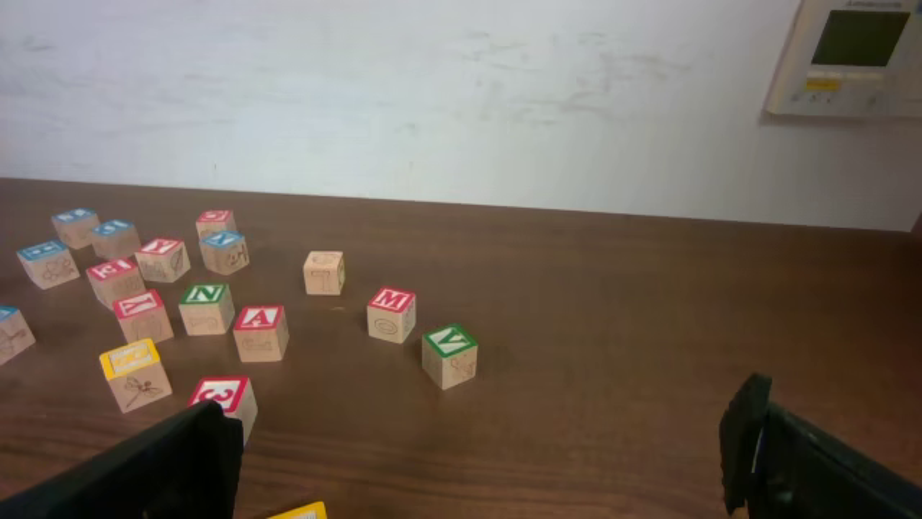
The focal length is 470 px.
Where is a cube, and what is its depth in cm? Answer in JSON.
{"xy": [133, 368], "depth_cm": 29.9}
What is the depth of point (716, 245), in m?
0.564
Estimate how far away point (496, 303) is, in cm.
43.6
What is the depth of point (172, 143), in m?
0.616
